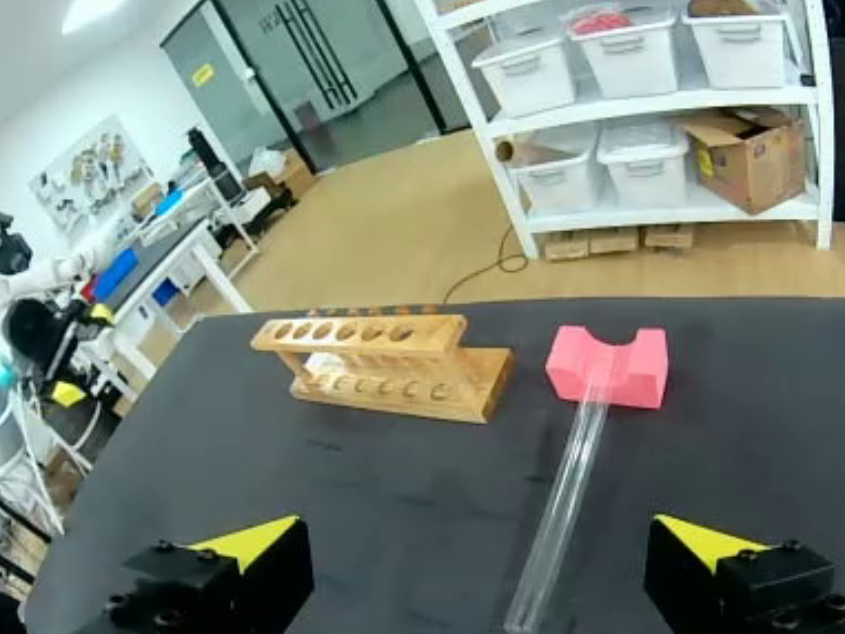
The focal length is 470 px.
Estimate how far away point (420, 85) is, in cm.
316.1
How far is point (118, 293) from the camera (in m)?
1.443
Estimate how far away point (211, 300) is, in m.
3.002
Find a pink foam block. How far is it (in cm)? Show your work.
Pixel: (635, 384)
Edge pixels: (546, 365), (666, 368)
Apparent size = √((666 - 546)² + (368 - 365)²) = 120 px
Actual size ≈ 8.4 cm
Distance from the camera = focal length · actual size / apparent size = 470 · 8.4 / 120 = 32.9 cm
